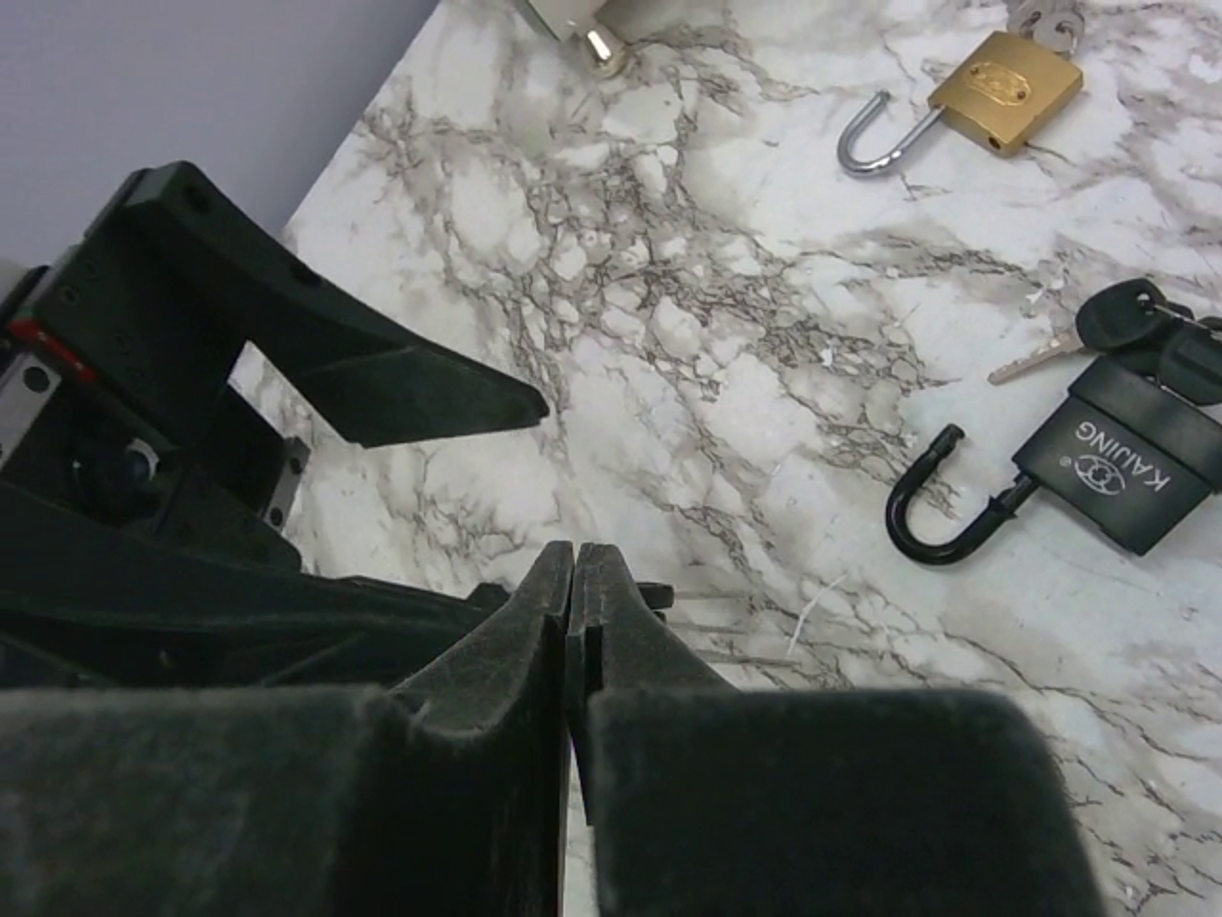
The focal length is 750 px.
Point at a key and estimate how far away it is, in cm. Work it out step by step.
Pixel: (1190, 363)
Edges: (1189, 323), (1189, 400)
Apparent size = 400 - 323 = 77 px
True size ~ 2.6 cm
Depth = focal length * true size / apparent size = 750 * 2.6 / 77 = 25.3 cm
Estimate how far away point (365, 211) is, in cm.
56.5
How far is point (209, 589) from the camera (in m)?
0.158
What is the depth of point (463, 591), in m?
0.420
